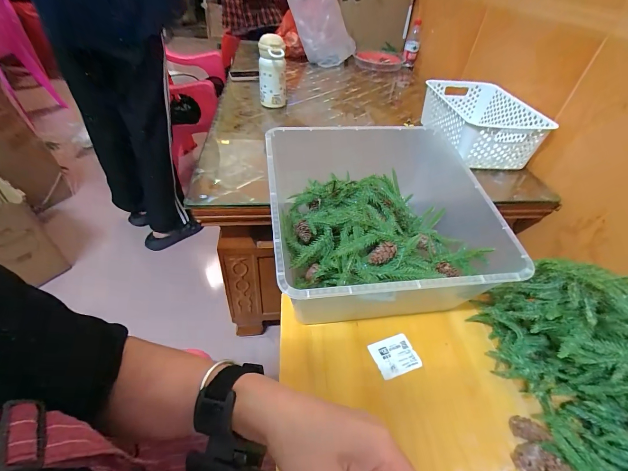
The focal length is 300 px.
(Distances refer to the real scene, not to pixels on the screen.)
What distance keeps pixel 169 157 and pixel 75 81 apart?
38.0 cm

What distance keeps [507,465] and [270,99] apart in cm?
97.1

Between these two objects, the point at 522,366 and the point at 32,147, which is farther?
the point at 32,147

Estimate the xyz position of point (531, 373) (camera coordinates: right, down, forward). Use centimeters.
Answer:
(26.5, 16.8, 36.9)

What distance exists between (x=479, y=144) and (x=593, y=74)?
0.728 feet

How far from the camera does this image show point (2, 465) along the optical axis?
152mm

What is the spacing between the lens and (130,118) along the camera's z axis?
3.706 feet

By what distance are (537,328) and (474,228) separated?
0.285 meters

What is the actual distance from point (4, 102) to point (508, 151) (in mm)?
1757

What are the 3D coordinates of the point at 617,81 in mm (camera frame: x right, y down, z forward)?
(559, -283, 557)

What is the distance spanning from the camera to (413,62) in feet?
4.797

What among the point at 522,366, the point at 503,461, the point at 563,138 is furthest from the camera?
the point at 563,138

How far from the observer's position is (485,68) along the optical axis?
1.151 meters

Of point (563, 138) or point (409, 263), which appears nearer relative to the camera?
point (409, 263)

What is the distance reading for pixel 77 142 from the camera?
6.051 feet

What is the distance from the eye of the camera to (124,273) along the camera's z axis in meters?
1.415

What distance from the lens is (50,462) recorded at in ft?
0.569

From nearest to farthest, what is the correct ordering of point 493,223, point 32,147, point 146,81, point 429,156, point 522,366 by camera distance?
1. point 522,366
2. point 429,156
3. point 493,223
4. point 146,81
5. point 32,147

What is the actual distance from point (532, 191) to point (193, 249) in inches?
51.57

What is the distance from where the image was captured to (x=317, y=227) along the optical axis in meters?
0.450

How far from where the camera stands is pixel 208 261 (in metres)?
1.456

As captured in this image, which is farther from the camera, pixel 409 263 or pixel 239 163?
pixel 239 163

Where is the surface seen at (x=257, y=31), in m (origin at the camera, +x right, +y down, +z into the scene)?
(-0.365, -1.322, 1.965)
